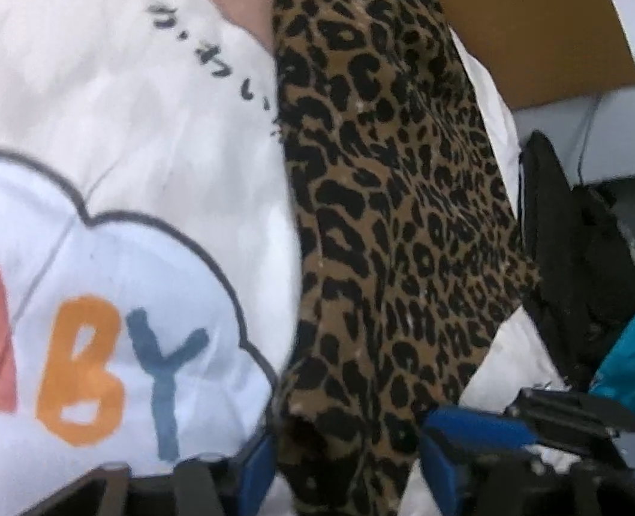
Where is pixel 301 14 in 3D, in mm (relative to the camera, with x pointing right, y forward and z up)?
(-10, 204, 126)

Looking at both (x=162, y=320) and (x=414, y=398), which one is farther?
(x=414, y=398)

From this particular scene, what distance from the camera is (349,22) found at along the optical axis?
222 millimetres

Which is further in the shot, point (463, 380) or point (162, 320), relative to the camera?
point (463, 380)

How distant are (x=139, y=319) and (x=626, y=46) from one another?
1.782ft

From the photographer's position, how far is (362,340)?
17.5cm

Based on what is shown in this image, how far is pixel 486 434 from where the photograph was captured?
0.19 m

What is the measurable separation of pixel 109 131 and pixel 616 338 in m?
0.69

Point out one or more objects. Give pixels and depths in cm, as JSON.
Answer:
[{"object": "leopard-print garment", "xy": [388, 223], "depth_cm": 21.9}]

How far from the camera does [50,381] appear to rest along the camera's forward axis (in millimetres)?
103

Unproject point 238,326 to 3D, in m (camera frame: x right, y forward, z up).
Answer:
(-0.029, 0.158, -0.024)

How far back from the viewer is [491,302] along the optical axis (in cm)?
33.1

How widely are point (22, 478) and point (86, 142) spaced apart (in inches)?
4.02

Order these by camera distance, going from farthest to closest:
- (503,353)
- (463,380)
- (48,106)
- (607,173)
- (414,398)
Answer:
1. (607,173)
2. (503,353)
3. (463,380)
4. (414,398)
5. (48,106)

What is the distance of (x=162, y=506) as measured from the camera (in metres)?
0.08

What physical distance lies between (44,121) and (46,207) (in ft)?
0.10

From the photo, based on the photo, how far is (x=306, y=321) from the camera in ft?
0.57

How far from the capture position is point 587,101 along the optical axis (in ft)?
1.60
